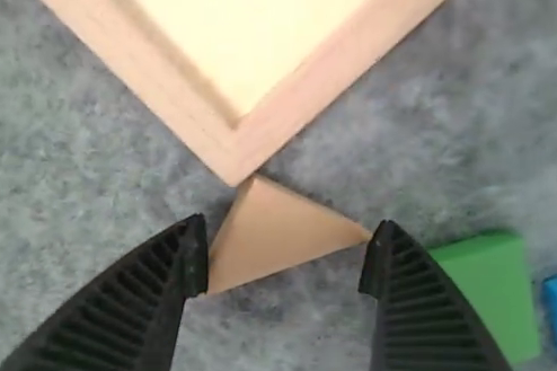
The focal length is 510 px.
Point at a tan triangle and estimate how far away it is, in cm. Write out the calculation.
Location: (272, 229)
Endpoints: (259, 175), (291, 267)
Span in the image = √((291 − 259)² + (267 − 175)²) = 97 px
Physical span ≈ 2.5 cm
Distance from the camera = focal length × physical span ÷ span in the image = 510 × 2.5 ÷ 97 = 13.1 cm
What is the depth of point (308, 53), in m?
0.120
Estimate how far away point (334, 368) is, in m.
0.145
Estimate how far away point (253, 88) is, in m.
0.121
